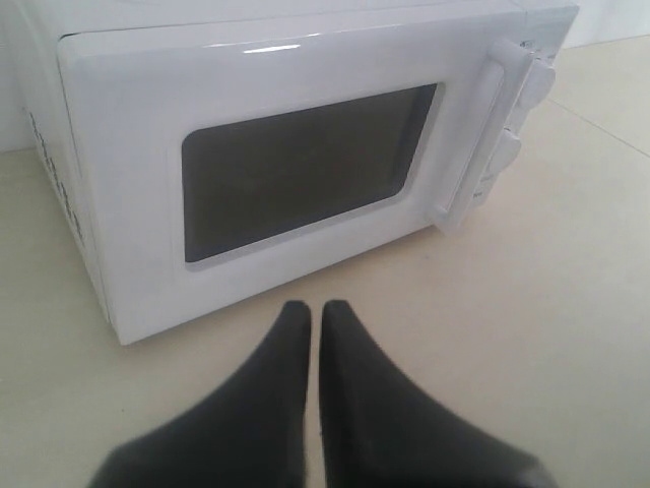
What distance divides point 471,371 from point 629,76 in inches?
35.58

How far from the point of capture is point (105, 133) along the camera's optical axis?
0.273 meters

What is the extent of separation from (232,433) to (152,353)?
384 millimetres

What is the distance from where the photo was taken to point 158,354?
0.413 meters

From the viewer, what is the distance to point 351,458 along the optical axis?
0.052 meters

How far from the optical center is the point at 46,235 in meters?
0.494

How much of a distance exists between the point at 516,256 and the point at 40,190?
0.526 meters

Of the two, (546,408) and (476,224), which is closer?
(546,408)

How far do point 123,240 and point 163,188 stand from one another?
0.045 metres

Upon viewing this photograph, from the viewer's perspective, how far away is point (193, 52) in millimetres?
273

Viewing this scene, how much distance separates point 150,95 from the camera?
0.892 feet

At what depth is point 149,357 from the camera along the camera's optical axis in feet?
1.346

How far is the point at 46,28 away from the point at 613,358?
1.716 feet

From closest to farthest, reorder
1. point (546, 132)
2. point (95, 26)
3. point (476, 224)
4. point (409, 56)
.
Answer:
point (95, 26), point (409, 56), point (476, 224), point (546, 132)

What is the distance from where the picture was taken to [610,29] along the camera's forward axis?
3.894 feet

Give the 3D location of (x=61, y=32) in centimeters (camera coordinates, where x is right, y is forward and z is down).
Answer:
(-13.4, 25.8, -9.7)

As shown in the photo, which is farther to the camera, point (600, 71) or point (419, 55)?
point (600, 71)

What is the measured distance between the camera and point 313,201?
1.387ft

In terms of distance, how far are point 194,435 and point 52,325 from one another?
419 millimetres

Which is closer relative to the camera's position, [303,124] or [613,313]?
[303,124]

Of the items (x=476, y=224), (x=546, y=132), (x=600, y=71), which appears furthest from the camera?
(x=600, y=71)

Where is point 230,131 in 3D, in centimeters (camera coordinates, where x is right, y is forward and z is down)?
(-6.0, 32.2, -5.8)

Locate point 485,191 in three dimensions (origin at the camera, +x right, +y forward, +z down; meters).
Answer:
(0.189, 0.583, -0.035)
